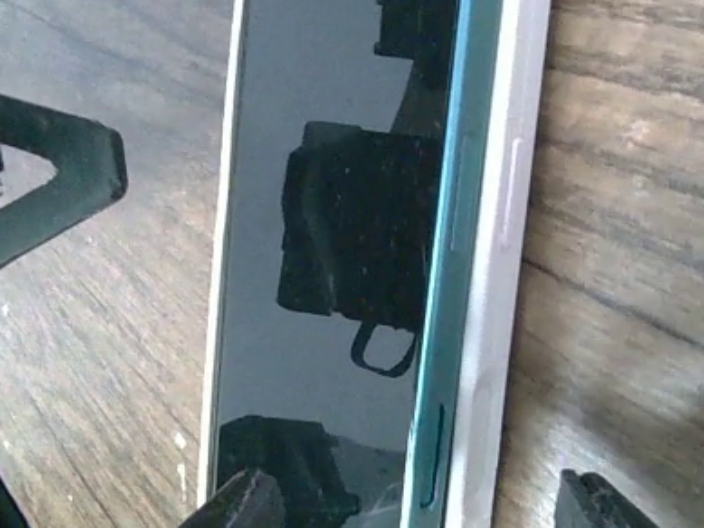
Straight-line distance, pixel [703, 514] to pixel [105, 174]? Measure in centimetres. Reply in plain English.
I'd say 12.8 cm.
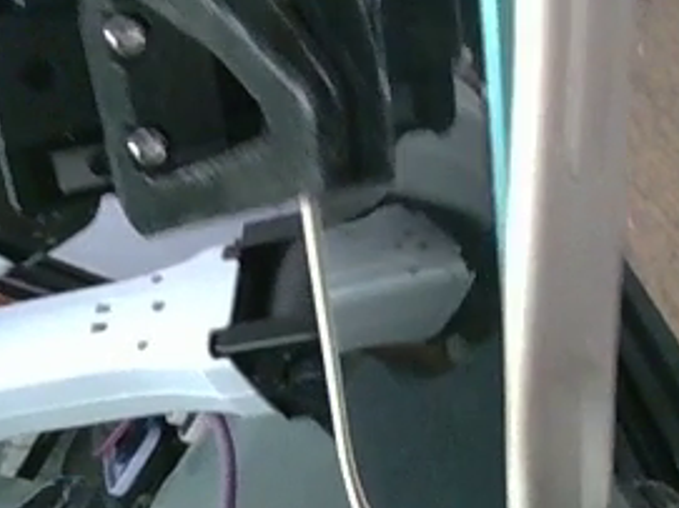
Straight-line distance, pixel [201, 176] to pixel [76, 301]? Measure in centimetres. Reply in plain English.
I'd say 28.9 cm.
